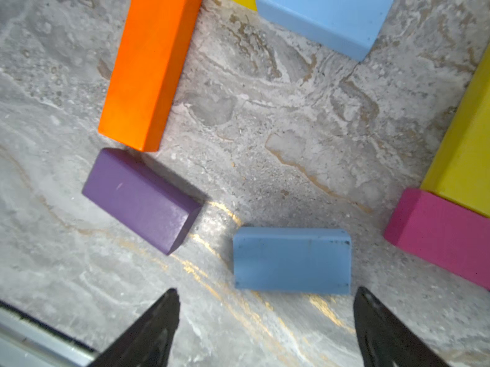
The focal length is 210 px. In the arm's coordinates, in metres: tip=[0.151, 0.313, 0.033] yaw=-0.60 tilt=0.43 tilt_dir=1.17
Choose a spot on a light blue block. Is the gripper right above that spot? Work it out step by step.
Light blue block: pixel (327, 23)
Spot straight below the gripper: (272, 284)
Error right in the image ≈ 0.025 m
Error up in the image ≈ 0.119 m
Image right, in the arm's axes = (cos(yaw), sin(yaw)) = (cos(-0.60), sin(-0.60)) = (0.825, -0.565)
Image up, in the arm's axes = (-sin(yaw), cos(yaw)) = (0.565, 0.825)
Move = error right × image right + error up × image up = 0.025 × (0.825, -0.565) + 0.119 × (0.565, 0.825) = (0.088, 0.084) m
Target = tip + move = (0.151, 0.313) + (0.088, 0.084) = (0.239, 0.397) m
Length of the move = √(0.088² + 0.084²) = 0.122 m
Lined up (within 0.02 m)? 0.122 ≥ 0.02, so no
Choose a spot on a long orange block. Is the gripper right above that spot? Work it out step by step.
Long orange block: pixel (151, 73)
Spot straight below the gripper: (272, 284)
Error right in the image ≈ -0.064 m
Error up in the image ≈ 0.101 m
Image right, in the arm's axes = (cos(yaw), sin(yaw)) = (cos(-0.60), sin(-0.60)) = (0.825, -0.565)
Image up, in the arm's axes = (-sin(yaw), cos(yaw)) = (0.565, 0.825)
Move = error right × image right + error up × image up = -0.064 × (0.825, -0.565) + 0.101 × (0.565, 0.825) = (0.004, 0.119) m
Target = tip + move = (0.151, 0.313) + (0.004, 0.119) = (0.155, 0.432) m
Length of the move = √(0.004² + 0.119²) = 0.119 m
Lined up (within 0.02 m)? 0.119 ≥ 0.02, so no
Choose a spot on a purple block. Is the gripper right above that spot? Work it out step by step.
Purple block: pixel (139, 199)
Spot straight below the gripper: (272, 284)
Error right in the image ≈ -0.073 m
Error up in the image ≈ 0.040 m
Image right, in the arm's axes = (cos(yaw), sin(yaw)) = (cos(-0.60), sin(-0.60)) = (0.825, -0.565)
Image up, in the arm's axes = (-sin(yaw), cos(yaw)) = (0.565, 0.825)
Move = error right × image right + error up × image up = -0.073 × (0.825, -0.565) + 0.040 × (0.565, 0.825) = (-0.038, 0.074) m
Target = tip + move = (0.151, 0.313) + (-0.038, 0.074) = (0.113, 0.387) m
Length of the move = √((-0.038)² + 0.074²) = 0.083 m
Lined up (within 0.02 m)? 0.083 ≥ 0.02, so no
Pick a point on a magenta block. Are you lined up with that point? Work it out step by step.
Magenta block: pixel (464, 241)
Spot straight below the gripper: (272, 284)
Error right in the image ≈ 0.090 m
Error up in the image ≈ 0.025 m
Image right, in the arm's axes = (cos(yaw), sin(yaw)) = (cos(-0.60), sin(-0.60)) = (0.825, -0.565)
Image up, in the arm's axes = (-sin(yaw), cos(yaw)) = (0.565, 0.825)
Move = error right × image right + error up × image up = 0.090 × (0.825, -0.565) + 0.025 × (0.565, 0.825) = (0.088, -0.030) m
Target = tip + move = (0.151, 0.313) + (0.088, -0.030) = (0.239, 0.283) m
Length of the move = √(0.088² + (-0.030)²) = 0.093 m
Lined up (within 0.02 m)? 0.093 ≥ 0.02, so no
